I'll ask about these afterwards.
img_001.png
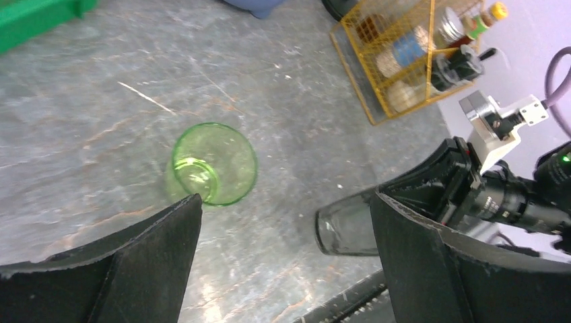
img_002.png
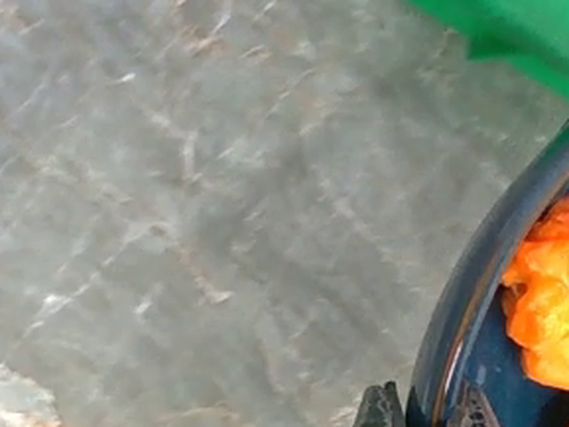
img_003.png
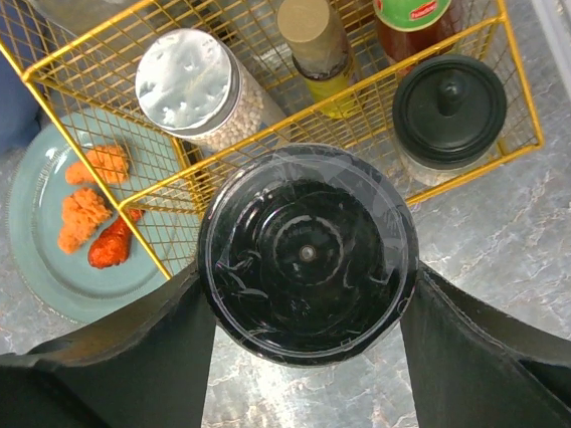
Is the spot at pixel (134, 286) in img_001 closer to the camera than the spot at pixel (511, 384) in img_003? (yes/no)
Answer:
No
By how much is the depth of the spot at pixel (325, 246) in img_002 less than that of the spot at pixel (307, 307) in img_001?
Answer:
7.8 centimetres
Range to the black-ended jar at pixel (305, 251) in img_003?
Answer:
12.6 centimetres
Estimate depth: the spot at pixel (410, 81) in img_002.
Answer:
31.7 centimetres
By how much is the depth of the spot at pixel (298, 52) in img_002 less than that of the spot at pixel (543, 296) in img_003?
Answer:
5.7 centimetres
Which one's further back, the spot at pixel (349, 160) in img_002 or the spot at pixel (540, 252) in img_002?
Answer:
The spot at pixel (349, 160) in img_002
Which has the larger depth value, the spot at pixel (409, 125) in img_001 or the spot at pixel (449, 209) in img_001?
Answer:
The spot at pixel (409, 125) in img_001
